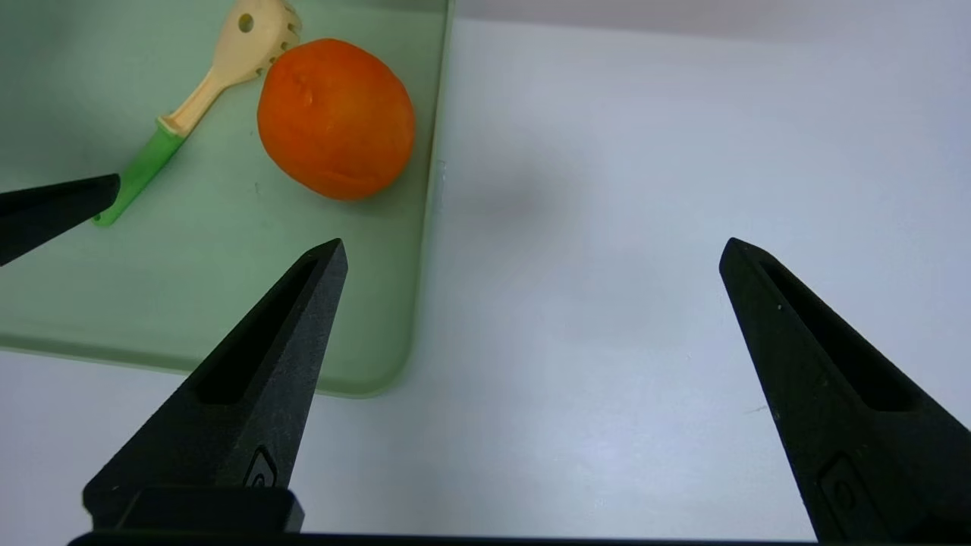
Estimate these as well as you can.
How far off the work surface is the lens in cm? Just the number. 28.6
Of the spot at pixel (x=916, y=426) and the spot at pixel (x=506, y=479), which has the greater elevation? spot at pixel (x=916, y=426)
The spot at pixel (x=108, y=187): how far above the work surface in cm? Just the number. 9.1
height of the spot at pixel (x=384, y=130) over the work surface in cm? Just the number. 5.8
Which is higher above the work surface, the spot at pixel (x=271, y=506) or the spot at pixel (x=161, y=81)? spot at pixel (x=271, y=506)
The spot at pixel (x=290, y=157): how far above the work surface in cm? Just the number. 6.7
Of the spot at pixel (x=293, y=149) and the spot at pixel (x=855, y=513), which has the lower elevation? spot at pixel (x=293, y=149)
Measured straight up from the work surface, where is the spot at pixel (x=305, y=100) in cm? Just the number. 7.7
